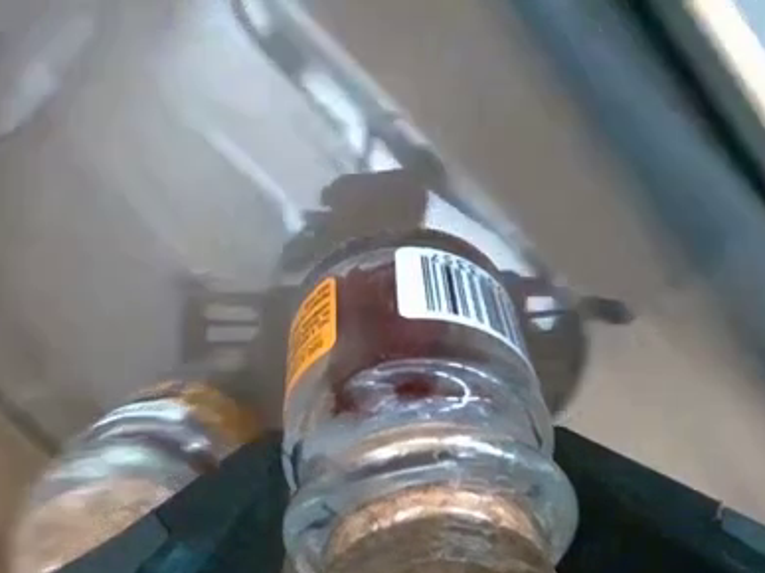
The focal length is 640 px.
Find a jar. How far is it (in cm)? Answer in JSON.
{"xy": [431, 516], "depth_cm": 7.5}
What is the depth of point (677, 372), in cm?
16.3
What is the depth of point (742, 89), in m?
0.145
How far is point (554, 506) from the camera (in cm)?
8.1
